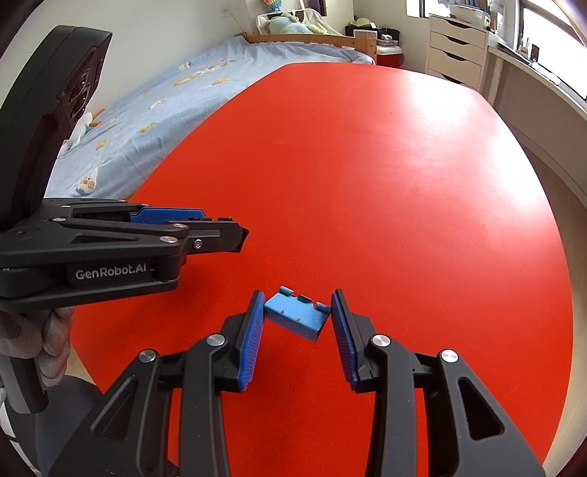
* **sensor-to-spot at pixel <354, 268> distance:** 15.9 cm.
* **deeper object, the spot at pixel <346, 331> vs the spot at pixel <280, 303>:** The spot at pixel <280, 303>.
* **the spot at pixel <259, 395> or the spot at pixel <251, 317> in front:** The spot at pixel <251, 317>.
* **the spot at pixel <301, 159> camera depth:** 23.5 cm.
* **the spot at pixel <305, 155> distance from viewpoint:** 23.9 cm.
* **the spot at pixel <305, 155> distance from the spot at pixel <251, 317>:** 19.4 cm.
